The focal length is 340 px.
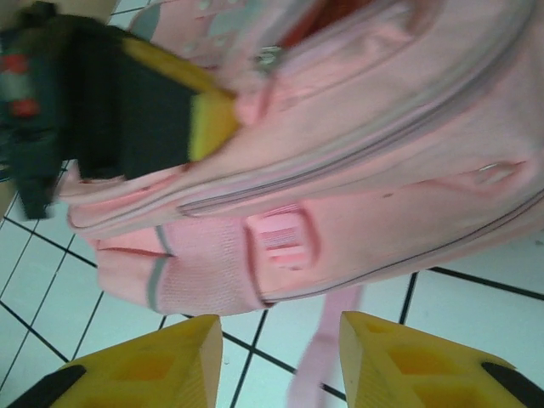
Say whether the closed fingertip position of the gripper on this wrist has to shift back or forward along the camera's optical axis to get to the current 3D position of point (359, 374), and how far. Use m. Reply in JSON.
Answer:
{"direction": "back", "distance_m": 0.019}

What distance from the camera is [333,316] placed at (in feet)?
0.802

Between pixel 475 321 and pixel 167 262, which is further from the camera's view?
pixel 167 262

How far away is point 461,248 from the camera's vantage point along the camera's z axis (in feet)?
0.575

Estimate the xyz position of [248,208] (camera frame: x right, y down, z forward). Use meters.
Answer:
(-0.013, 0.001, 0.191)

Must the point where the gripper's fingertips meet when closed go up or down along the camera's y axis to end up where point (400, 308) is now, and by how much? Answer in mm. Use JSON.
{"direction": "down", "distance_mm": 34}

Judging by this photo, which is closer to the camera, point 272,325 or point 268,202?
point 268,202

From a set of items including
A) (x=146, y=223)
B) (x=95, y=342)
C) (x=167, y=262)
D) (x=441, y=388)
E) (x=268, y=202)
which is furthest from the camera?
(x=95, y=342)

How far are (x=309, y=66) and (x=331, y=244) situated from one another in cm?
9.8

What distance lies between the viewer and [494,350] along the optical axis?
0.639ft

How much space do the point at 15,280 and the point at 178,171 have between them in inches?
16.54

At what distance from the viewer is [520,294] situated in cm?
19.8

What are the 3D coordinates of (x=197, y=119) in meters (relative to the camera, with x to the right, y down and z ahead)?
(-0.035, -0.041, 0.158)

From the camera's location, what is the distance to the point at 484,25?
0.136m

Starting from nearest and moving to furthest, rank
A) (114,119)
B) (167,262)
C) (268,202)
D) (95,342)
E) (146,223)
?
(114,119) → (268,202) → (146,223) → (167,262) → (95,342)

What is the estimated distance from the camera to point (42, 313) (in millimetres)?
404

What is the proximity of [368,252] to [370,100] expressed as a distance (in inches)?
3.31

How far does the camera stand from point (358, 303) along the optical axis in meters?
0.240

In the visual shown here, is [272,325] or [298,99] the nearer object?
[298,99]

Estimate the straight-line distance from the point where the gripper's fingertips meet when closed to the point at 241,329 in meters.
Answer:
0.195

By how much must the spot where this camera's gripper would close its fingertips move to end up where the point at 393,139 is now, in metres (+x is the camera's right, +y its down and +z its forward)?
(0.053, -0.065, 0.057)

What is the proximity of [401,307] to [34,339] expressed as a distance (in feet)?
1.366

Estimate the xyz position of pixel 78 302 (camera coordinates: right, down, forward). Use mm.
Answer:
(-221, 108, 380)

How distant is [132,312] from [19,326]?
0.645 feet

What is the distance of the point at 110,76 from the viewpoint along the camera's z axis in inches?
5.57

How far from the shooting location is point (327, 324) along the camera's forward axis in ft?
0.802

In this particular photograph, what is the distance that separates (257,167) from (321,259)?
6.9cm
